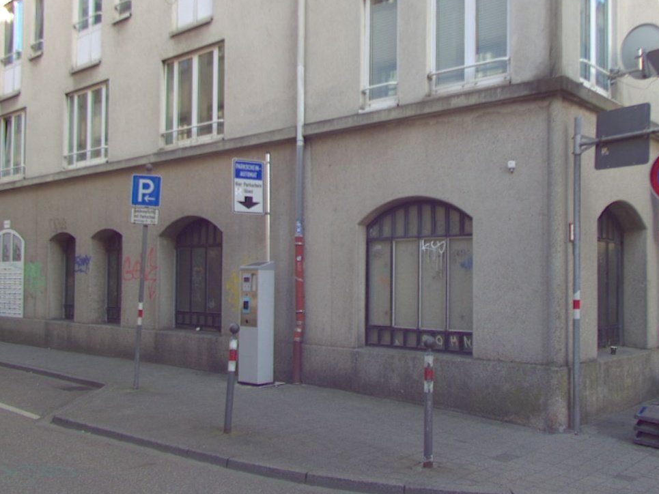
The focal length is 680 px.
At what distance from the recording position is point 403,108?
8404 millimetres

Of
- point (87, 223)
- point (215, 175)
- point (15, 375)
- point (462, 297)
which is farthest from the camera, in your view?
point (87, 223)

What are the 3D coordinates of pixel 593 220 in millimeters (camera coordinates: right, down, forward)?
(3010, -294, 7776)

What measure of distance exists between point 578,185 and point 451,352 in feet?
7.90

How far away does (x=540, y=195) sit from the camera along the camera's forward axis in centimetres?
733

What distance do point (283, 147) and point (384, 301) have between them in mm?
2684

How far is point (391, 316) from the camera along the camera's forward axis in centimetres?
887

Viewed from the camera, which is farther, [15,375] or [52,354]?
[52,354]

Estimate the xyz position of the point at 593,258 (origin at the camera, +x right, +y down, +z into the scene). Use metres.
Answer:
(3.00, 0.13, 7.74)

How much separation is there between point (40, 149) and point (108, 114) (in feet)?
8.90

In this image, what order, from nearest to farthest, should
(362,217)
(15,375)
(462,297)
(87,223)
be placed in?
(462,297)
(362,217)
(15,375)
(87,223)

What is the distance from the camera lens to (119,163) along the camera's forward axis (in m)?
12.5

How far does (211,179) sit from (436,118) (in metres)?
4.24

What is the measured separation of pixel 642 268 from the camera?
364 inches

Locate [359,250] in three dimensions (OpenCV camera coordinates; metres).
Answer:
(0.40, 0.05, 9.00)

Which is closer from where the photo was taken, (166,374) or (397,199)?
(397,199)

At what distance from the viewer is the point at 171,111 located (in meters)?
11.8

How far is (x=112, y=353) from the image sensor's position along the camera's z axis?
12.6 metres

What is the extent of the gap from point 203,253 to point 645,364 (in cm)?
820

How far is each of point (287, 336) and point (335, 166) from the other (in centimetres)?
243

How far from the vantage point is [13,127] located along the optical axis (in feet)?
52.2

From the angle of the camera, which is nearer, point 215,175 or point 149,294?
point 215,175

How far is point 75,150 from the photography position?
14.0m
